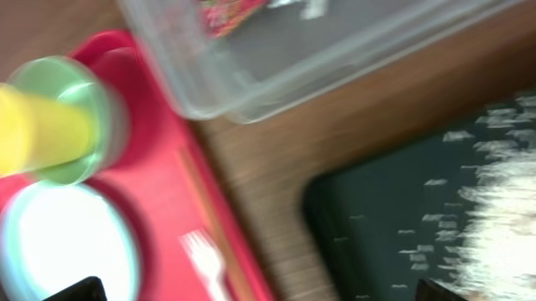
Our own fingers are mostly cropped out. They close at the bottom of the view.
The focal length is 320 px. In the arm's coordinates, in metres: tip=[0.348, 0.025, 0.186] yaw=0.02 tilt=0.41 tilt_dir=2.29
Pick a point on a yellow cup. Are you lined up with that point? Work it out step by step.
Yellow cup: at (23, 133)
Going straight down, the gripper lands at: (319, 191)
Error right in the picture ≈ -0.227 m
Error up in the picture ≈ 0.049 m
Picture right, in the arm's axes = (cos(yaw), sin(yaw)) = (cos(0.02), sin(0.02)) = (1.000, 0.020)
Picture up, in the arm's axes = (-sin(yaw), cos(yaw)) = (-0.020, 1.000)
Move = error right * picture right + error up * picture up = -0.227 * (1.000, 0.020) + 0.049 * (-0.020, 1.000) = (-0.228, 0.044) m
New position = tip + move = (0.348, 0.025) + (-0.228, 0.044) = (0.120, 0.069) m
Length of the move = sqrt((-0.228)^2 + 0.044^2) = 0.232 m
Lined up (within 0.02 m)? 0.232 >= 0.02, so no
